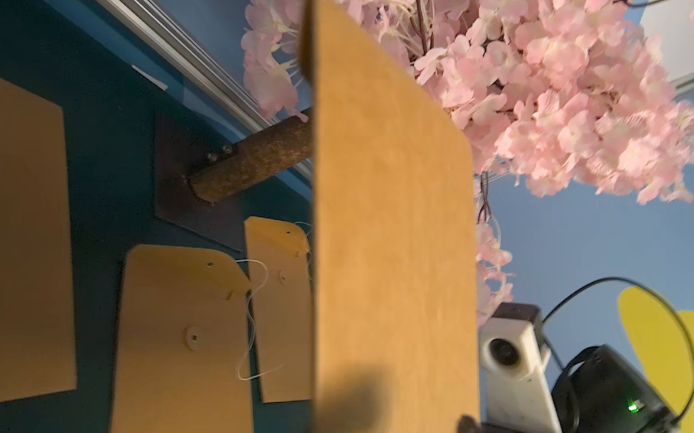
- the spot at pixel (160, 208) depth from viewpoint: 0.448 metres.
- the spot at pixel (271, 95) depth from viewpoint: 0.285 metres.
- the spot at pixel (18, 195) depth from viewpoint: 0.328 metres.
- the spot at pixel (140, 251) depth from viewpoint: 0.403 metres.
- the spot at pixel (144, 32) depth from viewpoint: 0.431 metres.
